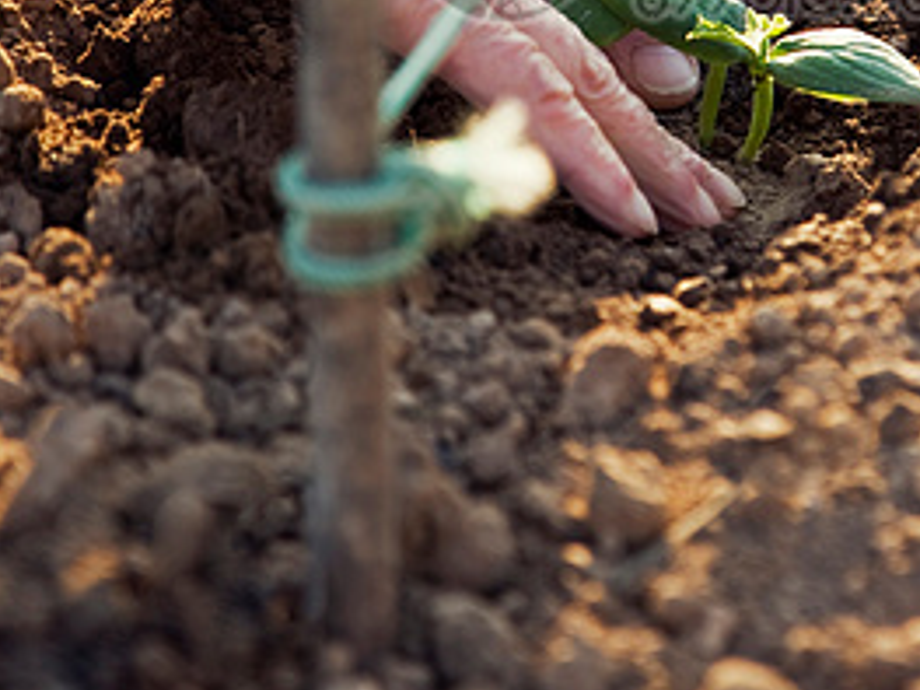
Input: how far away is the green plastic tie at x=390, y=204 from the camera in this shot
Use inches.
Output: 24.6 inches
Input: Camera-to-wooden stake range? Use inches.
Output: 24.8 inches
Input: Give me the range from the camera to the spot at pixel x=435, y=670. Use inches.
Output: 26.5 inches
Input: I'd like to know the distance between the spot at pixel x=526, y=625 and the spot at pixel x=341, y=663. Use inches.
Output: 1.7 inches
Input: What's the depth to the spot at pixel x=526, y=625? Use inches.
Output: 26.8 inches
Input: how far away is the spot at pixel x=806, y=429 from the camera in this shot
Use inches.
Output: 28.3 inches
Input: Compute the depth of the spot at pixel x=341, y=663 in camera coordinates. Use inches.
Output: 26.2 inches
